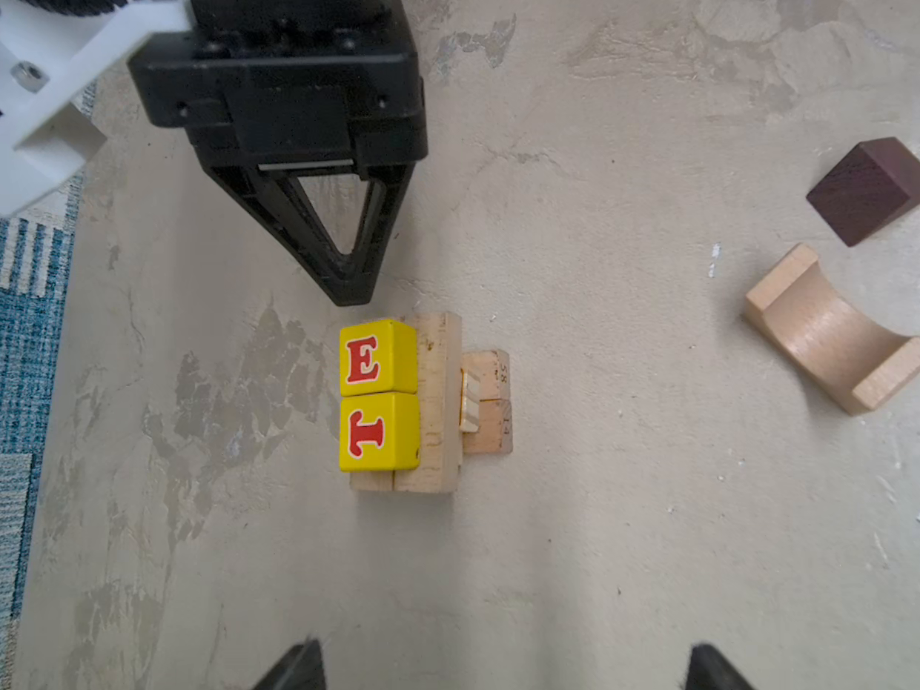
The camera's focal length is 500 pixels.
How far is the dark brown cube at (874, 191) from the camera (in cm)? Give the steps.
Physical span ≈ 3.1 cm
Opposite edges: (844, 157), (897, 217)
Span in the image = √((897 - 844)² + (217 - 157)²) = 80 px
Distance from the camera = focal length · physical span / span in the image = 500 · 3.1 / 80 = 19.4 cm
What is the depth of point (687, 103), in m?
0.26
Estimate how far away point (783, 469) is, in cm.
21.1
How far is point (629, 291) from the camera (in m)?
0.25
